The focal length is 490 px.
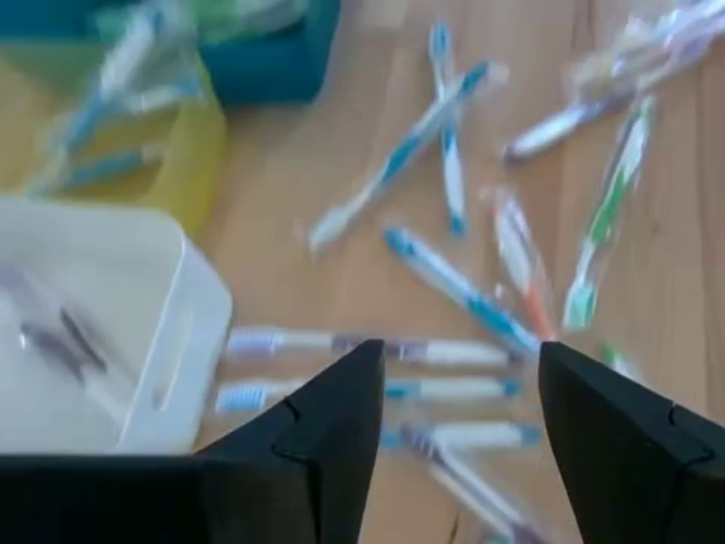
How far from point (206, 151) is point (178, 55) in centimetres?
6.3

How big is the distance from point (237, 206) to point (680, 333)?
0.31m

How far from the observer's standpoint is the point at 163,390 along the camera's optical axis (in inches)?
10.63

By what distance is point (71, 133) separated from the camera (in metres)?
0.35

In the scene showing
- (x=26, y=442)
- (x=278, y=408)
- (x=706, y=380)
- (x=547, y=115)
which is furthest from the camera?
(x=547, y=115)

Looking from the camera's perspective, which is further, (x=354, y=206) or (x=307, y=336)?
(x=354, y=206)

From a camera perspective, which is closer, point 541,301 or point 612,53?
point 541,301

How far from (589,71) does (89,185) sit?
0.39m

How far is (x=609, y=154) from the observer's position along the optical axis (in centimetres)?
33.5

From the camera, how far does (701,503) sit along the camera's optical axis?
0.05m

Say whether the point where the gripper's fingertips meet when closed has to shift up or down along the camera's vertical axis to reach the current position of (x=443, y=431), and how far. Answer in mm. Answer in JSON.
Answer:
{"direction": "down", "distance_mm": 72}

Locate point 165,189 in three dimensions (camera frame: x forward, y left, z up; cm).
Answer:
(31.2, 11.9, 5.0)

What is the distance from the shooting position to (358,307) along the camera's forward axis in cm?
32.3

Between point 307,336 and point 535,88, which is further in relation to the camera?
point 535,88

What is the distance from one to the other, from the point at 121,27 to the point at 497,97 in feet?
1.07

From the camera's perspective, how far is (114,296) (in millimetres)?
347

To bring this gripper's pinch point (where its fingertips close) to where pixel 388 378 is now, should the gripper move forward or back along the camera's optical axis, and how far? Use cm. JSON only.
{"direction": "forward", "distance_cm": 19.1}

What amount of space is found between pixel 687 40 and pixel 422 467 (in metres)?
0.38

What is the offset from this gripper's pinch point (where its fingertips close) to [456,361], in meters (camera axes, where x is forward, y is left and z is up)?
(0.186, -0.036, -0.035)

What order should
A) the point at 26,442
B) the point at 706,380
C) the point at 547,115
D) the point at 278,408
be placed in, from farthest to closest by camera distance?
the point at 547,115 > the point at 26,442 > the point at 706,380 > the point at 278,408

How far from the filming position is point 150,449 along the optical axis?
10.21 inches

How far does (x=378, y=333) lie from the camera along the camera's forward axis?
0.31 m

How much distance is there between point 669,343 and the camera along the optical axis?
0.918 feet

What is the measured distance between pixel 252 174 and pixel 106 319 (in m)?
0.14

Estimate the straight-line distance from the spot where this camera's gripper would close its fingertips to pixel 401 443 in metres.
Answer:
0.19

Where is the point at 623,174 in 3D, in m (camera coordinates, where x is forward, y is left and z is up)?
(0.324, -0.182, 0.068)

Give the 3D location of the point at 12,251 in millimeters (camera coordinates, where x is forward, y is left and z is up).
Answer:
(360, 238, 14)
